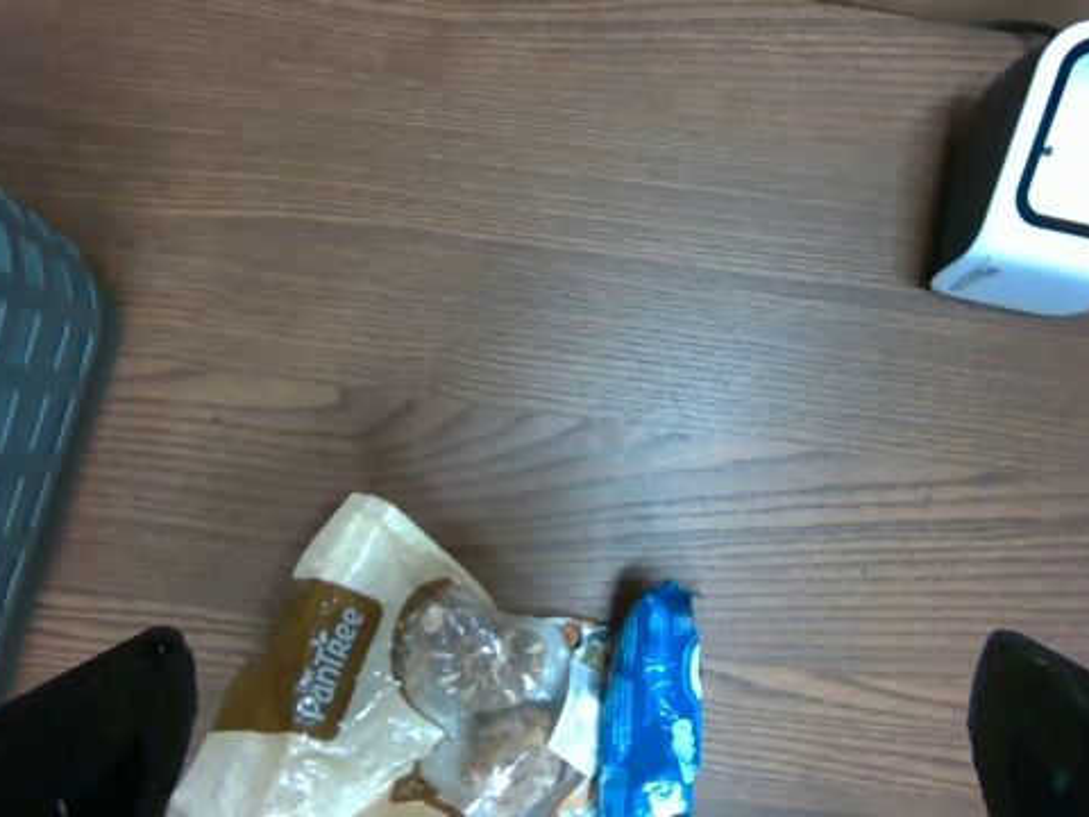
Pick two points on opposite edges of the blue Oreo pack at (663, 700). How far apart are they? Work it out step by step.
Real size ≈ 4.4 cm
Opposite edges: (606, 700), (699, 700)
Size in the image = 699 - 606 = 93 px
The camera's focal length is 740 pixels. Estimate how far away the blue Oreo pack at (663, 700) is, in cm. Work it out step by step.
Distance from the camera = focal length * real size / size in the image = 740 * 4.4 / 93 = 35.0 cm
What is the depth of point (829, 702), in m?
0.398
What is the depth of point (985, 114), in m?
0.390
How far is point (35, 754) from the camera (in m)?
0.068
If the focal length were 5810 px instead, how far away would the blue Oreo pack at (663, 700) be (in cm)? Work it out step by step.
Distance from the camera = focal length * real size / size in the image = 5810 * 4.4 / 93 = 274.9 cm
